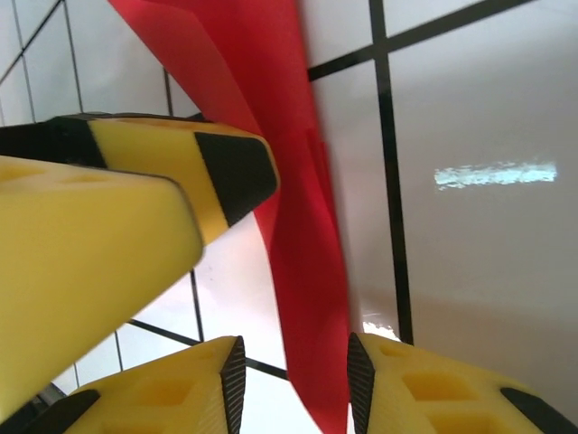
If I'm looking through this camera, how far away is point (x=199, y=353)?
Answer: 3.1 in.
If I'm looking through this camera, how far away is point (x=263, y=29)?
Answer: 4.3 in.
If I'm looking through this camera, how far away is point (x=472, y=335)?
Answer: 3.4 in.
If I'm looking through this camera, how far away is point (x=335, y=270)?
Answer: 4.2 in.
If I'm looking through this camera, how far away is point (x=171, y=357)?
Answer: 3.0 in.
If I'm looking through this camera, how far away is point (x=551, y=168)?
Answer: 2.8 in.
